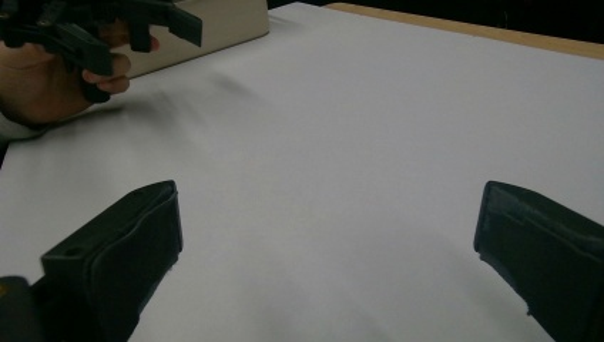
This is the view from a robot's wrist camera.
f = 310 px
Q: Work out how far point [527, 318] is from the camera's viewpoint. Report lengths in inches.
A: It's 4.9 inches away.
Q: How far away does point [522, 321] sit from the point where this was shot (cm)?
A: It's roughly 12.5 centimetres from the lens.
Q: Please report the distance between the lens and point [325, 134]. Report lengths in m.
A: 0.250 metres or so.
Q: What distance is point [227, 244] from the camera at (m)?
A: Maybe 0.177 metres.
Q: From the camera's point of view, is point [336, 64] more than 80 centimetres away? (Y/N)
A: N
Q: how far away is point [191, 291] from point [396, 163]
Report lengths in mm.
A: About 148 millimetres.
